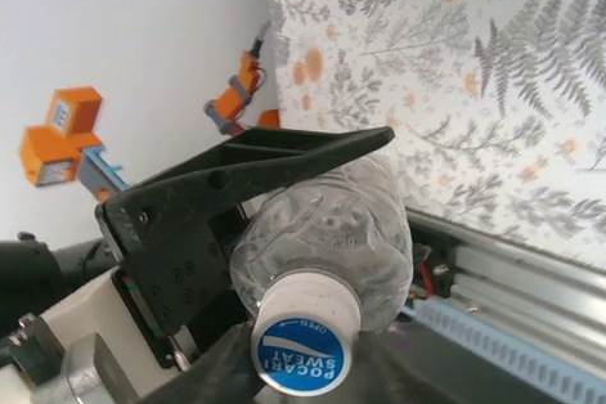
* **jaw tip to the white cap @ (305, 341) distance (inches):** 0.6
